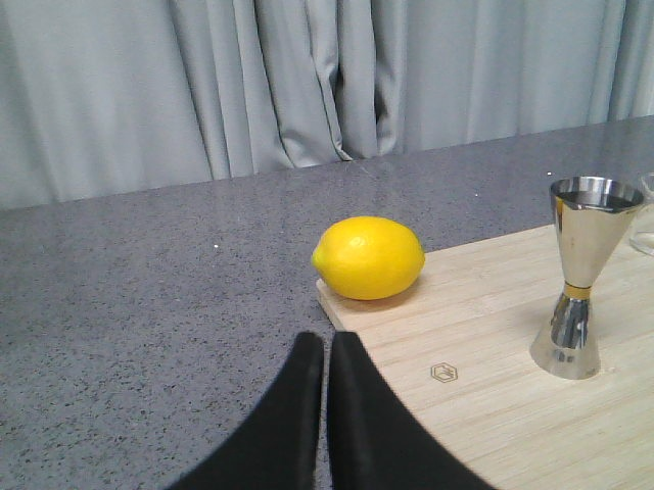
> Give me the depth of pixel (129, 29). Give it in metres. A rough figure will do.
0.60 metres
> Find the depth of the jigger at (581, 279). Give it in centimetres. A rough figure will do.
29 centimetres
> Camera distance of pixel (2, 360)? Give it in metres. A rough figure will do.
0.38 metres
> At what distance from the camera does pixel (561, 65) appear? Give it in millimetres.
813 millimetres
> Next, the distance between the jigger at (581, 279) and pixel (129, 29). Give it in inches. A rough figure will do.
22 inches
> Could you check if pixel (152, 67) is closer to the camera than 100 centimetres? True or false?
true
